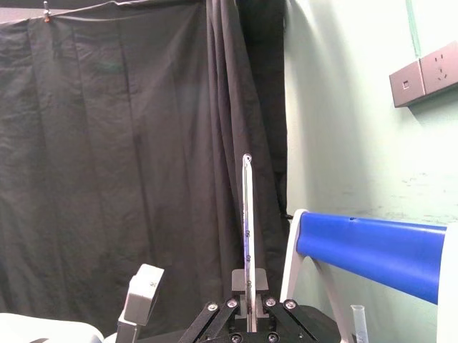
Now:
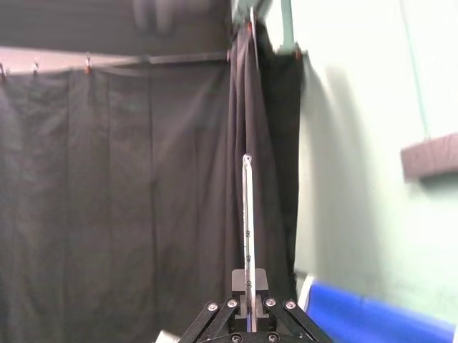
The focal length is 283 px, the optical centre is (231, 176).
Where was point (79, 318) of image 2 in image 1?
[79, 278]
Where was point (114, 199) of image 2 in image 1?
[98, 159]
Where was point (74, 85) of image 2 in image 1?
[35, 38]
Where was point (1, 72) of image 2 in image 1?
out of view
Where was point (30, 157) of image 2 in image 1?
[0, 123]
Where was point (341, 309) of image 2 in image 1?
[332, 234]
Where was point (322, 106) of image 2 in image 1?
[307, 41]
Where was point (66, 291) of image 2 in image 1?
[62, 254]
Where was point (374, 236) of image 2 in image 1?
[364, 171]
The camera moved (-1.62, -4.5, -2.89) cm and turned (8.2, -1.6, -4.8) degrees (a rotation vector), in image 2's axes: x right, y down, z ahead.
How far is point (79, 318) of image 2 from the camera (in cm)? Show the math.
Match in image 1: (79, 278)
Lens distortion: small
Without the rotation = (79, 278) rotated by (-8.2, 1.6, 4.8) degrees = (70, 311)
Parallax in x = 70 - 79 = -9 px, too small to triangulate
Depth by eye: about 111.2 cm
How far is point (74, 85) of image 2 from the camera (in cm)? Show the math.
Match in image 1: (35, 38)
Lens distortion: small
Without the rotation = (35, 38) rotated by (-8.2, 1.6, 4.8) degrees = (67, 73)
Parallax in y = 73 - 85 = -12 px
Pixels from centre = 73 - 176 = -103 px
Depth = (focal length * move down - pixels from centre * move ahead) / parallax = (283 * (-4.5) - (-103) * (-2.89)) / (-12) = (-1273.5 - 297.67) / (-12) = -1571.17 / (-12) = 130.9 cm
